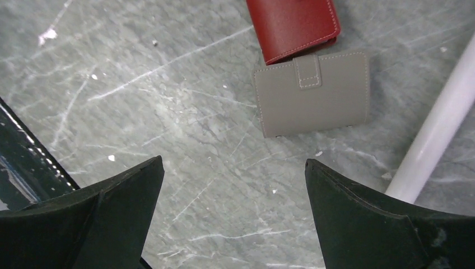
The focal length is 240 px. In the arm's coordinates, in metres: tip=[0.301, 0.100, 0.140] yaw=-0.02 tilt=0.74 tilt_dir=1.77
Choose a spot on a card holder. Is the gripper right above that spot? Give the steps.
Card holder: pixel (312, 89)
Where the gripper would land: (260, 133)
Error right in the picture ≈ 0.052 m
Error up in the picture ≈ 0.047 m
Picture right, in the arm's axes = (cos(yaw), sin(yaw)) = (cos(-0.02), sin(-0.02)) = (1.000, -0.020)
Picture up, in the arm's axes = (-sin(yaw), cos(yaw)) = (0.020, 1.000)
Move = error right * picture right + error up * picture up = 0.052 * (1.000, -0.020) + 0.047 * (0.020, 1.000) = (0.053, 0.046) m
New position = tip + move = (0.301, 0.100) + (0.053, 0.046) = (0.354, 0.146) m
Length of the move = sqrt(0.053^2 + 0.046^2) = 0.070 m
Lined up (within 0.02 m)? 0.070 >= 0.02, so no
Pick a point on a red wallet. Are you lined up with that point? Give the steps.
Red wallet: pixel (296, 23)
Where the gripper would land: (260, 133)
Error right in the picture ≈ 0.036 m
Error up in the picture ≈ 0.107 m
Picture right, in the arm's axes = (cos(yaw), sin(yaw)) = (cos(-0.02), sin(-0.02)) = (1.000, -0.020)
Picture up, in the arm's axes = (-sin(yaw), cos(yaw)) = (0.020, 1.000)
Move = error right * picture right + error up * picture up = 0.036 * (1.000, -0.020) + 0.107 * (0.020, 1.000) = (0.038, 0.106) m
New position = tip + move = (0.301, 0.100) + (0.038, 0.106) = (0.339, 0.206) m
Length of the move = sqrt(0.038^2 + 0.106^2) = 0.113 m
Lined up (within 0.02 m)? 0.113 >= 0.02, so no
